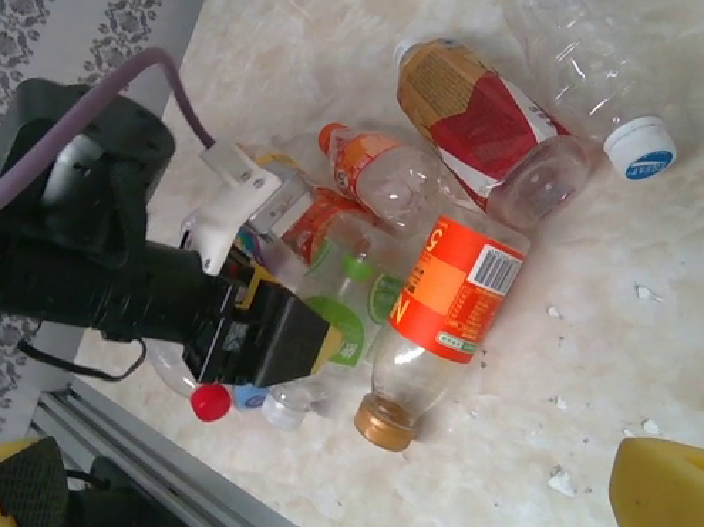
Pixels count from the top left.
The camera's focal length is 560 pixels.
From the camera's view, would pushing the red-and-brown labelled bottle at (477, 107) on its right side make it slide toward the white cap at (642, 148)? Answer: no
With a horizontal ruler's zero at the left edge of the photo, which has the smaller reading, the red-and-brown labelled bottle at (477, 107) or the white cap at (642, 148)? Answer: the red-and-brown labelled bottle
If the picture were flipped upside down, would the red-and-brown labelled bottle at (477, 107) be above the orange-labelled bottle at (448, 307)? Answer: no
